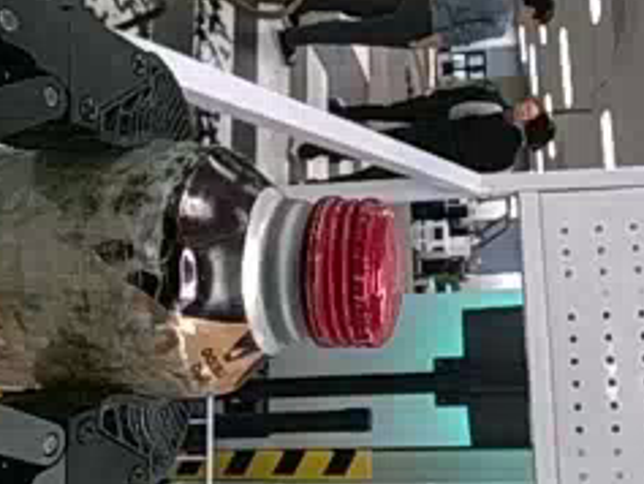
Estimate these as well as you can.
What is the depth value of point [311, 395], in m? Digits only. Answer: 1.374
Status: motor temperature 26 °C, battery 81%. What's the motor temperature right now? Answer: The motor temperature is 26 °C.
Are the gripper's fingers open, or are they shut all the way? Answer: The fingers are open, spread apart with a bottle between them.
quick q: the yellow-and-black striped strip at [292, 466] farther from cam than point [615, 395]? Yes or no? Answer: yes
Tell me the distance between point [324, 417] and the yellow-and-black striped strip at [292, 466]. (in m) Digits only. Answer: 0.488
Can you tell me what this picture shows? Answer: A bottle with a red cap lies sideways in the view between two dark gripper fingers, with people, a white perforated panel and a yellow-and-black striped strip in the background.
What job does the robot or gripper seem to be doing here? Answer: It seems to be grasping or handling a bottle.
